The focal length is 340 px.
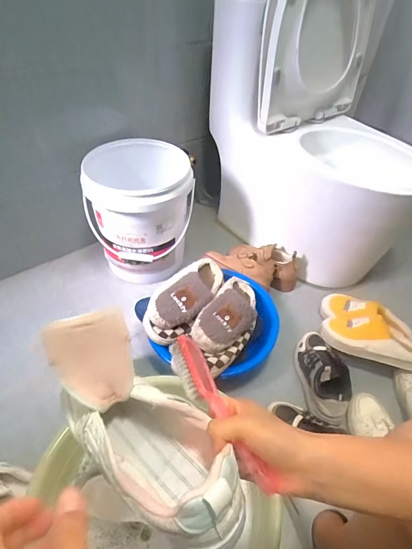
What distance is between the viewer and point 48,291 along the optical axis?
41.88 inches

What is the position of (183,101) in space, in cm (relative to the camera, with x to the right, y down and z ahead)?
(-7.1, -55.2, 108.8)

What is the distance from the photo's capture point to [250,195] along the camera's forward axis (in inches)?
44.38

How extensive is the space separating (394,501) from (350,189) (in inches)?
28.80

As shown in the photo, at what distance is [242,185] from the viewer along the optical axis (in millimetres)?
1125

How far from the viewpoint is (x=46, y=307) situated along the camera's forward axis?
1029 millimetres

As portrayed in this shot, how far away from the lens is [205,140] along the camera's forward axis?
1131mm

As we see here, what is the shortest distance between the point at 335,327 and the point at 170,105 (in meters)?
0.855

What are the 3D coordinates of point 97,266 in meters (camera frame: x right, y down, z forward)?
(-0.357, -0.026, 1.118)

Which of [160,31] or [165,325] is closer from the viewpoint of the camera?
[165,325]

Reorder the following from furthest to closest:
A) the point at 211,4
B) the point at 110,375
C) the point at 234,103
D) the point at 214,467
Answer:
the point at 234,103 → the point at 211,4 → the point at 110,375 → the point at 214,467

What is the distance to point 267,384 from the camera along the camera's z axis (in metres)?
0.870

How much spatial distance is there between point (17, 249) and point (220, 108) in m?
0.759

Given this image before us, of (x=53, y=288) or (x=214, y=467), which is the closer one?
(x=214, y=467)

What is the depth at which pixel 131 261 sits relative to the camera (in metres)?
0.992

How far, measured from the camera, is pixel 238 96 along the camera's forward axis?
98.5cm

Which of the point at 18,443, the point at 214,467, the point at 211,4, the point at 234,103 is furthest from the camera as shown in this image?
the point at 234,103

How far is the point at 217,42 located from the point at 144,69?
0.778ft

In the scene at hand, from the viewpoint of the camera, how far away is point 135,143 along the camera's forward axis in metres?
1.002

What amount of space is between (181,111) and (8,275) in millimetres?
764

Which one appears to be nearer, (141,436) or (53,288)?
(141,436)

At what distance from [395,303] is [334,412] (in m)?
0.516

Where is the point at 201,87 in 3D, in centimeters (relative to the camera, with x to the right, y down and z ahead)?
(-1.4, -56.7, 103.4)
